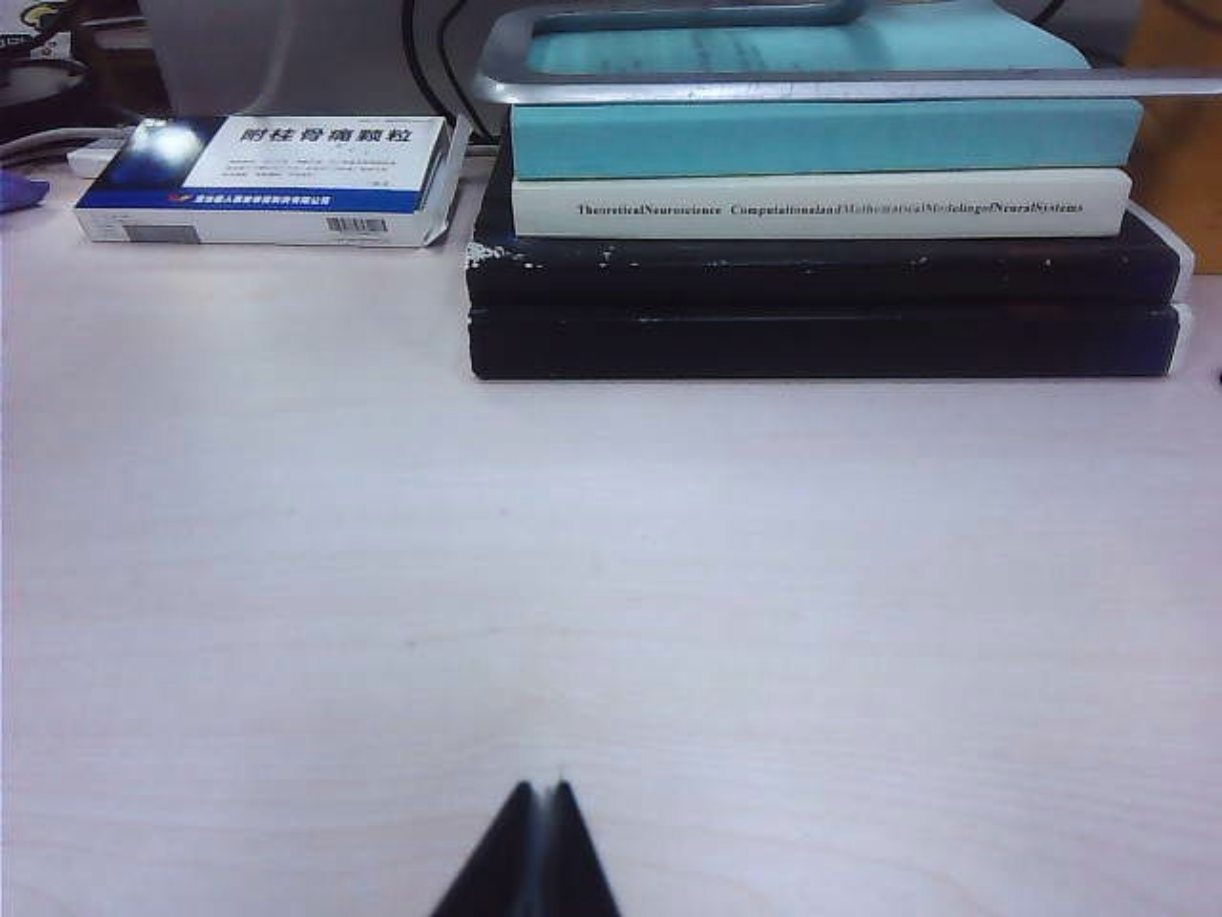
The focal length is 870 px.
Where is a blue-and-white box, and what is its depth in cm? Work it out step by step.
Pixel: (268, 178)
Edge pixels: (98, 179), (457, 182)
Size in the image = √((457 - 98)² + (182 - 179)²) = 359 px
Physical size ≈ 19.6 cm
Depth = focal length · physical size / size in the image = 870 · 19.6 / 359 = 47.5 cm
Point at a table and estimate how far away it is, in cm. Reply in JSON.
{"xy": [631, 574], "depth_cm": 28.0}
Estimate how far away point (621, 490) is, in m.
0.313
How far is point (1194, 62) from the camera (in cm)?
42.4
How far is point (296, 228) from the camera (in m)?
0.466
